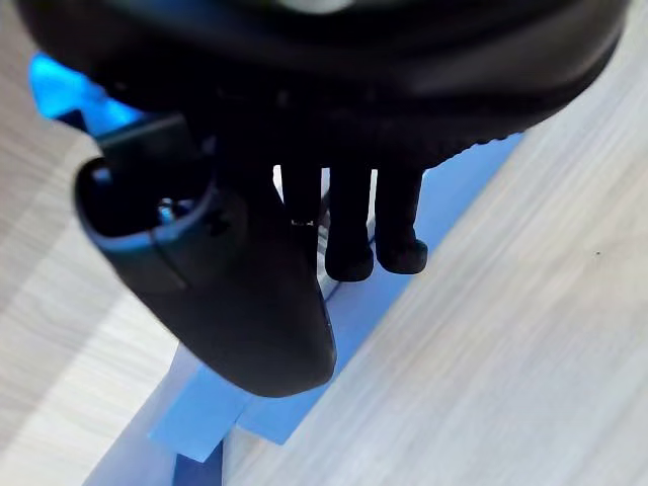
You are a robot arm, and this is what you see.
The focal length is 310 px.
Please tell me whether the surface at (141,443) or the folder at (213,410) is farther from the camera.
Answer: The surface at (141,443)
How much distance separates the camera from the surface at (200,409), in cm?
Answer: About 15.8 cm
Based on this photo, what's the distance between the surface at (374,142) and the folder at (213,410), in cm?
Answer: About 16.1 cm
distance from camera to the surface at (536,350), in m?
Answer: About 0.132 m
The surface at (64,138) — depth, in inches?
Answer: About 17.8 in
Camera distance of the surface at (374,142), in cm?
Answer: About 6.1 cm
